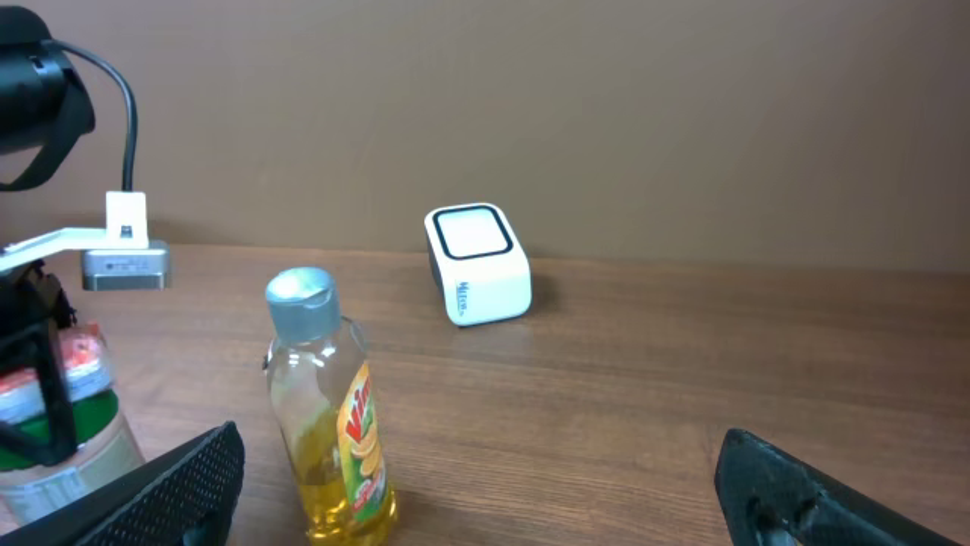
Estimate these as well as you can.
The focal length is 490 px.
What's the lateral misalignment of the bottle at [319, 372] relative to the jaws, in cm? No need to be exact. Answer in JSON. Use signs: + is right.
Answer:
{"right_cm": -7}
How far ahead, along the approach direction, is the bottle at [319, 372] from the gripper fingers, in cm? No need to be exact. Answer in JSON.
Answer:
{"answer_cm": 11}
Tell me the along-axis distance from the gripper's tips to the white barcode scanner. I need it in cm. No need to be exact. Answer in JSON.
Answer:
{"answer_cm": 37}
